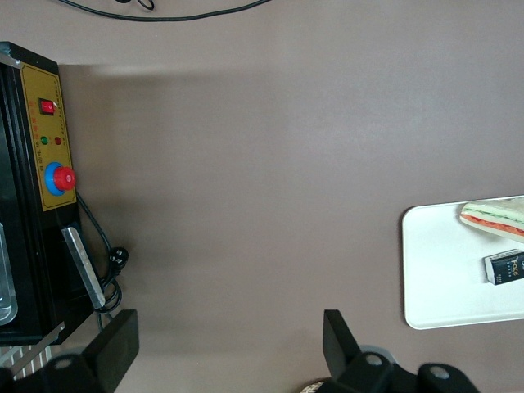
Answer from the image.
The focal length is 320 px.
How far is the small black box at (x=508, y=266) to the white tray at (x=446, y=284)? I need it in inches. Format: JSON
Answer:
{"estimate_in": 4.4}
